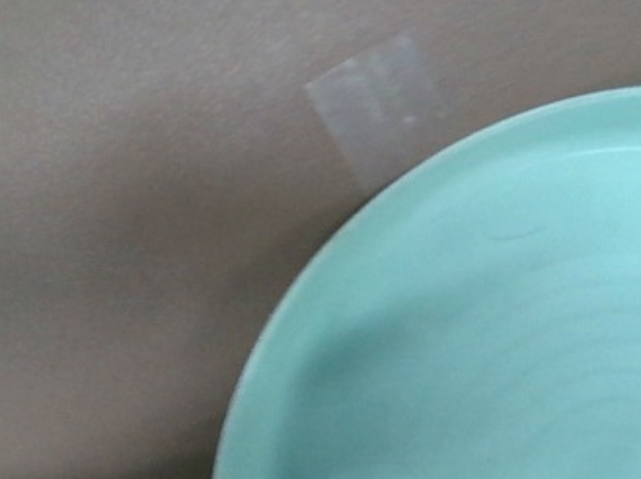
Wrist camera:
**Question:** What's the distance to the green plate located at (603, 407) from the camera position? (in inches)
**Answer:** About 6.6 in.

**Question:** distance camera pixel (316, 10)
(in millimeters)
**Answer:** About 153 mm.

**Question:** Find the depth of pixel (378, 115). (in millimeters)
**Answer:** About 157 mm.

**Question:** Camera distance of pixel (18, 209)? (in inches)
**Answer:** About 6.0 in.

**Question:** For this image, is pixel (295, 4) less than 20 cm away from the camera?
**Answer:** Yes.

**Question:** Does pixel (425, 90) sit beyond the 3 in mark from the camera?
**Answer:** Yes.

